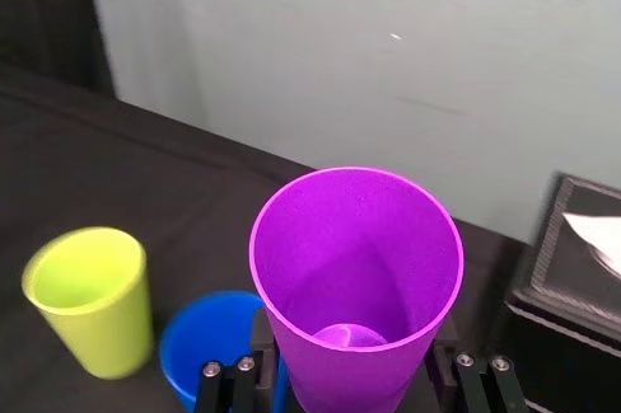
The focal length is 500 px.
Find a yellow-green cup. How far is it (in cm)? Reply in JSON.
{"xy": [83, 281], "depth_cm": 32.0}
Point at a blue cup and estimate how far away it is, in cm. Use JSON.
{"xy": [210, 329], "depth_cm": 28.1}
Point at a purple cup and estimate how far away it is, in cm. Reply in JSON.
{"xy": [358, 256], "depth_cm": 17.9}
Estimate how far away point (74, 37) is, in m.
0.799
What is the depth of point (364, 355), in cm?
12.8
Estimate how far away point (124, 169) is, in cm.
49.8
